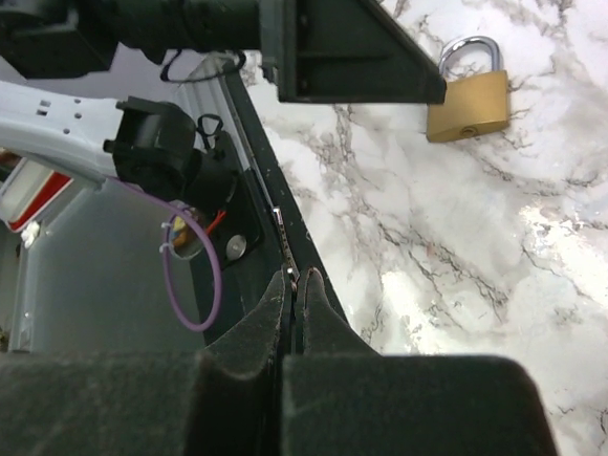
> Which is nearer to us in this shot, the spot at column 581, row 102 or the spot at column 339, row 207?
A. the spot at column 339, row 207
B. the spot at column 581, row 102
B. the spot at column 581, row 102
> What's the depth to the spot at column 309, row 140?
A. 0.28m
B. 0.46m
B. 0.46m
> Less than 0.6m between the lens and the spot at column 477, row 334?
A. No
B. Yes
B. Yes
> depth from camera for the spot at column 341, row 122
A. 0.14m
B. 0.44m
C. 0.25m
B. 0.44m
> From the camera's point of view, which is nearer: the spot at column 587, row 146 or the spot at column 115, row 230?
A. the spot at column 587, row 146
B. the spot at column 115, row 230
A. the spot at column 587, row 146
